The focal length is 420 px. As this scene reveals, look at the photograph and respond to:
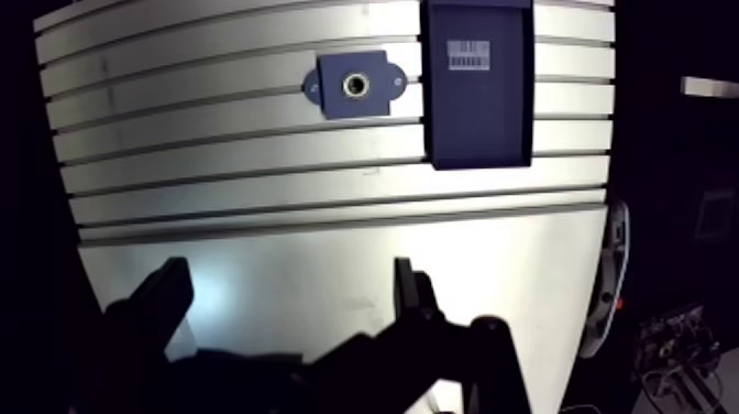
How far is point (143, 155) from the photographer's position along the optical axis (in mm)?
504

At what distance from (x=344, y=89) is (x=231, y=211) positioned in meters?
0.223

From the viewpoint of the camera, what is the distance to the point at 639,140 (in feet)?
4.775

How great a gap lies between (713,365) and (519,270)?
1964mm

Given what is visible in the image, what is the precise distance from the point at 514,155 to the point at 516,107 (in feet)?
0.204

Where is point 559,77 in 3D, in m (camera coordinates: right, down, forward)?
(0.249, -0.180, 0.478)

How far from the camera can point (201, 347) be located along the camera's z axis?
2.025 ft

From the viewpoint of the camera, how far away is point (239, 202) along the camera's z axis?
0.532 metres

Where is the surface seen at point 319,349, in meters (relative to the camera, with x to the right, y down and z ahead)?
(-0.069, 0.199, 0.619)

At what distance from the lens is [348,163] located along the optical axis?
0.521 metres

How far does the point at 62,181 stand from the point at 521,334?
0.751 meters

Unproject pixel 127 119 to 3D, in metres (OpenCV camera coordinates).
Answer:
(-0.315, -0.131, 0.483)

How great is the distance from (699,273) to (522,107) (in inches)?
82.49

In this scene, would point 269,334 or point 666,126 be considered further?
point 666,126

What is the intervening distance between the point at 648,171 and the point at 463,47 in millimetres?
1529

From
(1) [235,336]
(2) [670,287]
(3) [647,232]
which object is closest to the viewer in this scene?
(1) [235,336]

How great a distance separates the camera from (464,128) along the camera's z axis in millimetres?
494

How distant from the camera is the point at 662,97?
4.544ft

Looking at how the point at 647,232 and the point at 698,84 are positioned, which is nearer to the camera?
the point at 698,84

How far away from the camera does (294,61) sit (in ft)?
1.525

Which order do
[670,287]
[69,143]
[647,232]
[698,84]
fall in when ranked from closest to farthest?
[69,143] → [698,84] → [647,232] → [670,287]

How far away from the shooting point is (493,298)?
1.947 feet

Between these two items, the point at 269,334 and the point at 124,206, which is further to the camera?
the point at 269,334
